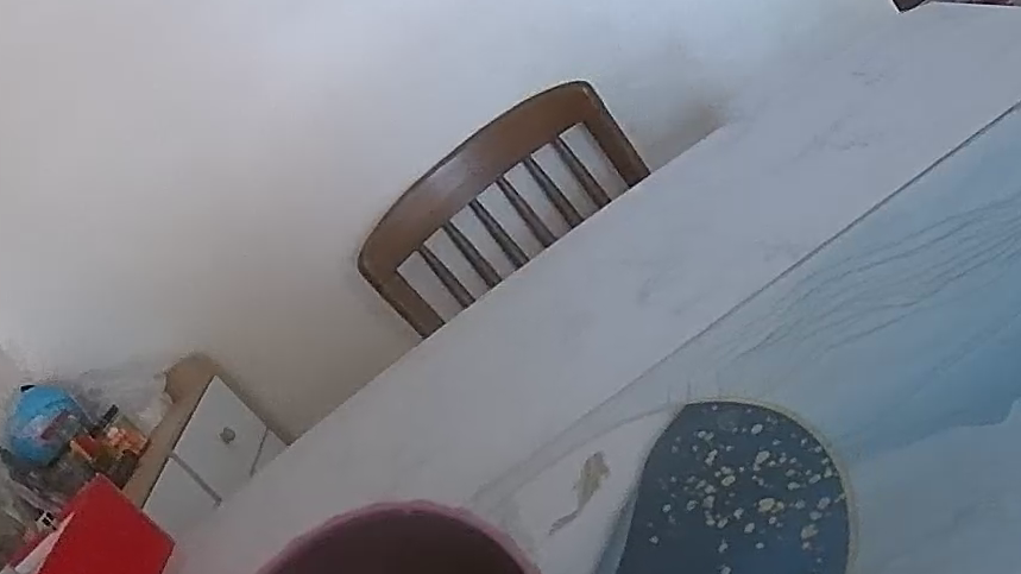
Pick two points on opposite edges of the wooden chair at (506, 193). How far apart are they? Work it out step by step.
Physical size ≈ 44.2 cm
Endpoints: (376, 291), (612, 116)
Size in pixels = √((612 − 376)² + (291 − 116)²) = 294 px
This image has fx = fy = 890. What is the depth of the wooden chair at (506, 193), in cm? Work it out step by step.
Depth = focal length × physical size / size in pixels = 890 × 44.2 / 294 = 133.8 cm
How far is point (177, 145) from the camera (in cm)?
125.0
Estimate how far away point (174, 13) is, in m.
1.16
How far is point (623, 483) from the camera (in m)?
0.40
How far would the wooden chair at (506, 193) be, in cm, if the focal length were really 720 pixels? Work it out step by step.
Depth = focal length × physical size / size in pixels = 720 × 44.2 / 294 = 108.2 cm
